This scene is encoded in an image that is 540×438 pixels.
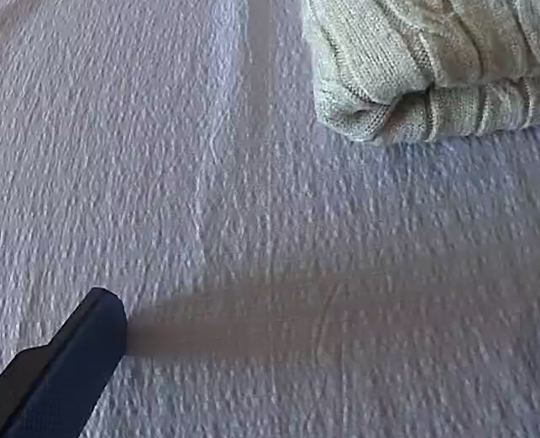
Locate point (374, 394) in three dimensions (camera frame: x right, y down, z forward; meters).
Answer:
(0.021, 0.037, 0.103)

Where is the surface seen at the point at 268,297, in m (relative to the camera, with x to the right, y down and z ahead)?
(-0.001, 0.018, 0.116)

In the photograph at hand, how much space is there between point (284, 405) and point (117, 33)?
12.9 centimetres

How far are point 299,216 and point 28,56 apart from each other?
0.378 feet

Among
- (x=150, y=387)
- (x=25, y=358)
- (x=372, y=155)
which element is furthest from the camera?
(x=372, y=155)

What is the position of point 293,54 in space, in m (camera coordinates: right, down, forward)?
(0.007, -0.049, 0.151)

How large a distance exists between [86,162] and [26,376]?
0.072 meters

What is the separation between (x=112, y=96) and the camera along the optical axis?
0.150 m

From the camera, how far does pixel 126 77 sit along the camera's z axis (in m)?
0.153

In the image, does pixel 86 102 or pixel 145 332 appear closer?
pixel 145 332

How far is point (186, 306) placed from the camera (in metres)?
0.117

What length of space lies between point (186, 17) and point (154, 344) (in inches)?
4.28

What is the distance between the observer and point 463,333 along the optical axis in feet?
0.349

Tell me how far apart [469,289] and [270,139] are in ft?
0.209

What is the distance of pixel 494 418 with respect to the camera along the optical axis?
96 millimetres

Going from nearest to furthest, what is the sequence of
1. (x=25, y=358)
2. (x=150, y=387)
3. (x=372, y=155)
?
(x=25, y=358) → (x=150, y=387) → (x=372, y=155)

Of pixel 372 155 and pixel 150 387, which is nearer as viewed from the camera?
pixel 150 387

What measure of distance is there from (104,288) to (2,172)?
5.4 centimetres

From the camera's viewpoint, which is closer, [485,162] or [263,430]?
[263,430]

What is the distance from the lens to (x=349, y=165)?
0.426ft

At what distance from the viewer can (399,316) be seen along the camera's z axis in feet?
0.362

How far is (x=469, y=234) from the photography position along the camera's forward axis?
117 millimetres

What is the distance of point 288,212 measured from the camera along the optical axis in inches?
4.96
